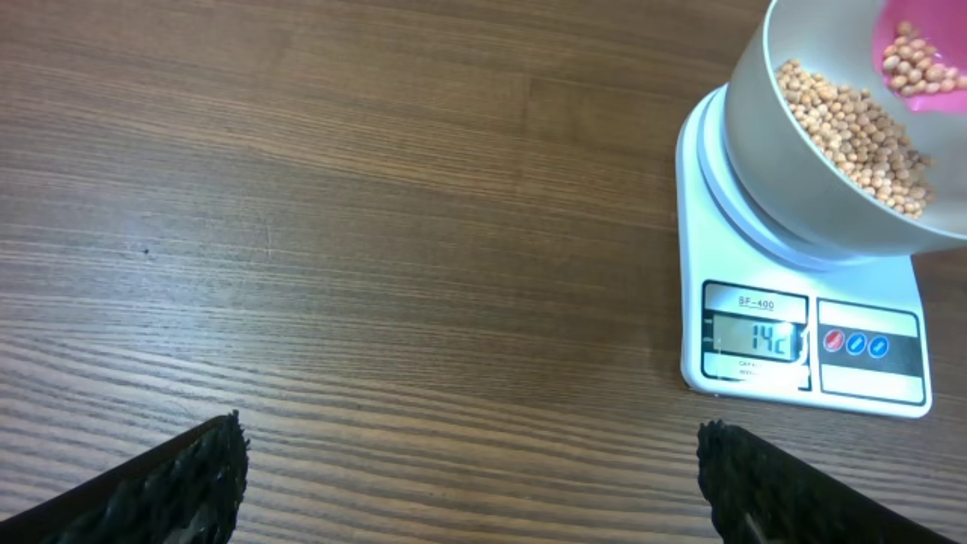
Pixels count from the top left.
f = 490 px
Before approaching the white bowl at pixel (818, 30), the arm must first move 20.5 cm right and 7.5 cm up.
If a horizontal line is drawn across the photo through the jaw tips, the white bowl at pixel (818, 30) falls above it.
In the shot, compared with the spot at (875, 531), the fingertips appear higher.
